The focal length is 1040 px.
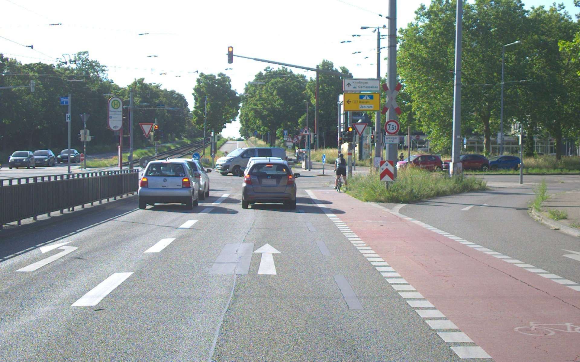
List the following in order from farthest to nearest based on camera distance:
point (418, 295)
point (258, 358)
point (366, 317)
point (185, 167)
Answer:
1. point (185, 167)
2. point (418, 295)
3. point (366, 317)
4. point (258, 358)

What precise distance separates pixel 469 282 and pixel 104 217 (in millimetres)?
14306

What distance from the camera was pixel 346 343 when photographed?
8916 millimetres

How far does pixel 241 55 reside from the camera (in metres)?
52.3

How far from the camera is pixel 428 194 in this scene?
131 feet

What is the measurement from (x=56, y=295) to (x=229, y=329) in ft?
10.0

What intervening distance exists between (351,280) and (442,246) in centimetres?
595

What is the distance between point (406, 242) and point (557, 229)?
713 centimetres

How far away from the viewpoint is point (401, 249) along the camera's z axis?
18.1m

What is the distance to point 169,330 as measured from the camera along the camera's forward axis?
9.44 meters

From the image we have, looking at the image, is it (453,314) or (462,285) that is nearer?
(453,314)

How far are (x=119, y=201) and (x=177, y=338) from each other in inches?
939

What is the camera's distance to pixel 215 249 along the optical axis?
687 inches

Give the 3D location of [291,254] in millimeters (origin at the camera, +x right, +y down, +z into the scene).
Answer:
(61, 1259, 16908)

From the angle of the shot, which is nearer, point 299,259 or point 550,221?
point 299,259

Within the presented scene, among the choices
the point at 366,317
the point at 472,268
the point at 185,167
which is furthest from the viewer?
the point at 185,167

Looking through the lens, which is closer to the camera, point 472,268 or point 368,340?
point 368,340

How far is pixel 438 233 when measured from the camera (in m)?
22.5

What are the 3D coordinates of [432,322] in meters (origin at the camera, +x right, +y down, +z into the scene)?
(1.40, 1.40, 10.06)

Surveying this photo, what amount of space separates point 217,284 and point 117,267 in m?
2.38

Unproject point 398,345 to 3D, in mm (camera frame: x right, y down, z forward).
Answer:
(929, 1409, 8734)

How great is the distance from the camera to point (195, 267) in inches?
575

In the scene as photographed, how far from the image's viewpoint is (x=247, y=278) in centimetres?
1327
